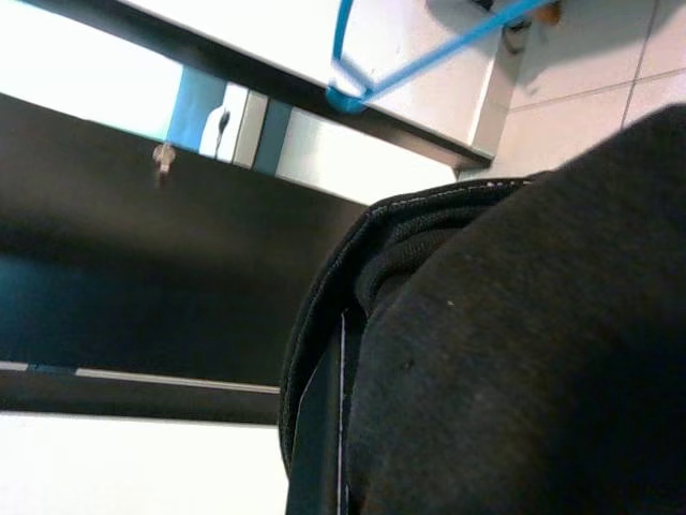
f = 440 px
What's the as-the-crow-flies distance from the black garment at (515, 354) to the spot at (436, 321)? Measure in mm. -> around 14 millimetres
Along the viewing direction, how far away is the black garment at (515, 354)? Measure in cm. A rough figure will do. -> around 7 centimetres
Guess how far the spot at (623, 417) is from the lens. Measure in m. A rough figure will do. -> around 0.06 metres
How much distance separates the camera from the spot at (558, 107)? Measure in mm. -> around 1062 millimetres
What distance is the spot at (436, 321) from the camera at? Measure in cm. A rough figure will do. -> around 8 centimetres
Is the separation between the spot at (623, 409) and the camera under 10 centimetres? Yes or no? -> yes
